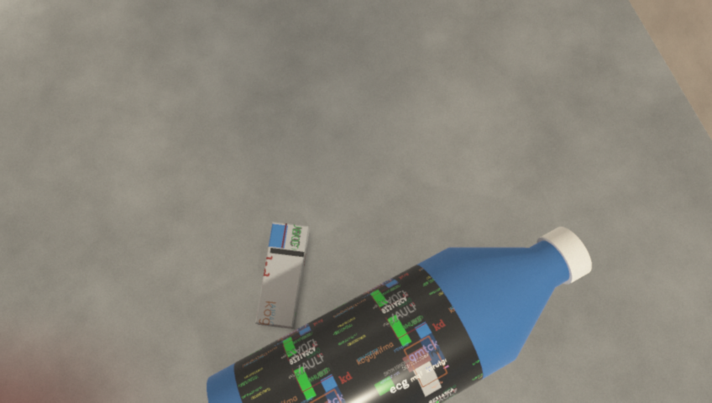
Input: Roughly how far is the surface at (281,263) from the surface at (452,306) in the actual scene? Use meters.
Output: 0.112
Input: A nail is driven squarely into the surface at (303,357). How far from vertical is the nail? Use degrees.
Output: 33
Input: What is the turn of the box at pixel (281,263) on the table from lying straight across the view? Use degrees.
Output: 83
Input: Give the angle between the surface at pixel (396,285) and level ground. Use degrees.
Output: 55
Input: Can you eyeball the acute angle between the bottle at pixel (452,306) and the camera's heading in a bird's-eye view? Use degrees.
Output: 60
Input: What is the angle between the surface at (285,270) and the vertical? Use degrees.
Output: 90
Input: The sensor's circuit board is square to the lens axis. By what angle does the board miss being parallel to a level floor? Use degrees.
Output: 17
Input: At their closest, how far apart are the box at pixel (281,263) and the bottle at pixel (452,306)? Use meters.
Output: 0.010
